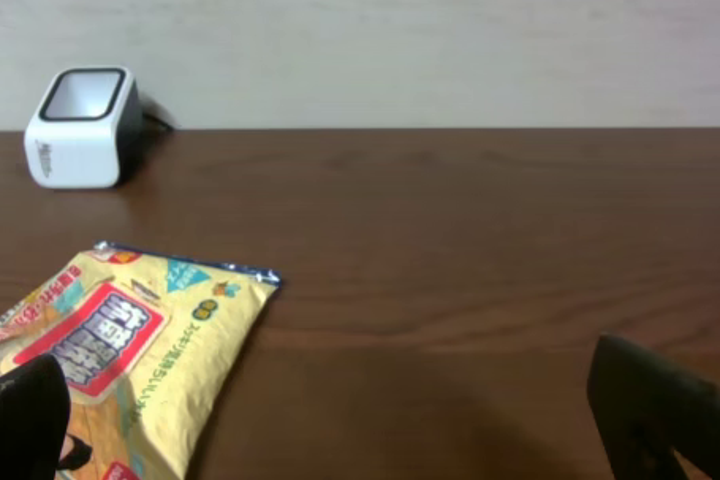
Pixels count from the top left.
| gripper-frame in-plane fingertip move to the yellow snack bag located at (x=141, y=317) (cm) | left by 10.0 / down by 10.8 |
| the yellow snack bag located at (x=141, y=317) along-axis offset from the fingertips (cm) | 16.7 |
